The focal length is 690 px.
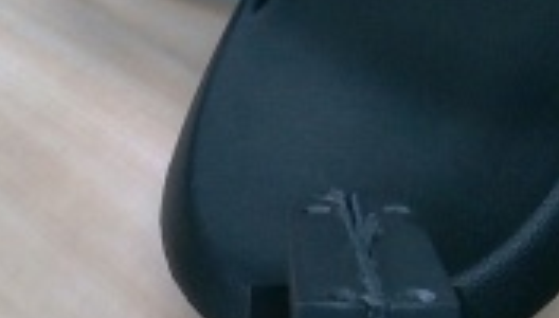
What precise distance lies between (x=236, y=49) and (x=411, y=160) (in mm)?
59

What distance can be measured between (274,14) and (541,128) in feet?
0.248

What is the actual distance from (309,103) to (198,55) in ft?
0.247

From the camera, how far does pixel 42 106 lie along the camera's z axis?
22.2 centimetres

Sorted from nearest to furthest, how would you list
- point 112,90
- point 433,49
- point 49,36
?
point 433,49 < point 112,90 < point 49,36

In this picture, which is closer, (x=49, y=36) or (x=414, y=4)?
(x=414, y=4)

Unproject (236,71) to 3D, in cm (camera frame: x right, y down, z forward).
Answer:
(-1.0, -2.0, 16.5)

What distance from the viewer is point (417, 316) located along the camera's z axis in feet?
0.245

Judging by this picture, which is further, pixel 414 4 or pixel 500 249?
pixel 414 4

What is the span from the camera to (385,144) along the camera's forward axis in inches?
5.29

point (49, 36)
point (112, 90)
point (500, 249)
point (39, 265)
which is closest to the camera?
point (500, 249)

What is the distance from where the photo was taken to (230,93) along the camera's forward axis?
16.0 centimetres

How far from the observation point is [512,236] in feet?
0.337

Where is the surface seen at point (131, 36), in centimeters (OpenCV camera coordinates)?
(-4.8, -3.9, 23.0)

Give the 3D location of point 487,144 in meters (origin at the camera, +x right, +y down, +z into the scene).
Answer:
(0.037, -0.002, 0.122)

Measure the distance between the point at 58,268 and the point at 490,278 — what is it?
12.4cm

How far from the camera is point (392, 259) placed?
0.278 feet

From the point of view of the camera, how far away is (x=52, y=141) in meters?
0.212

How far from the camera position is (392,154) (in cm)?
13.2

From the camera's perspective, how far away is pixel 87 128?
21.1 centimetres
